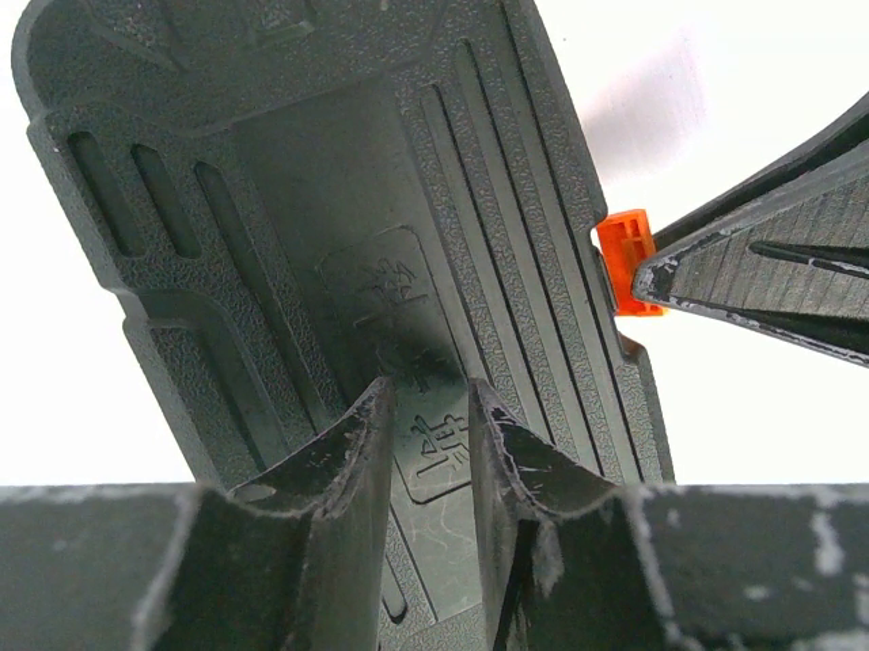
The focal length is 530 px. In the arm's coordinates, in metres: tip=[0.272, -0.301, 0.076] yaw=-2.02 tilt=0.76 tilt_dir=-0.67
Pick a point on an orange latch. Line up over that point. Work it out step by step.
Orange latch: pixel (626, 236)
Spot straight below the gripper: (428, 389)
Error right in the picture ≈ 0.066 m
Error up in the picture ≈ 0.044 m
Picture right, in the arm's axes = (cos(yaw), sin(yaw)) = (cos(-2.02), sin(-2.02)) = (-0.434, -0.901)
Picture up, in the arm's axes = (-sin(yaw), cos(yaw)) = (0.901, -0.434)
Move = error right × picture right + error up × picture up = 0.066 × (-0.434, -0.901) + 0.044 × (0.901, -0.434) = (0.011, -0.079) m
New position = tip + move = (0.272, -0.301) + (0.011, -0.079) = (0.283, -0.380) m
Length of the move = √(0.011² + (-0.079)²) = 0.080 m
Lined up already (within 0.02 m)? 0.080 ≥ 0.02, so no
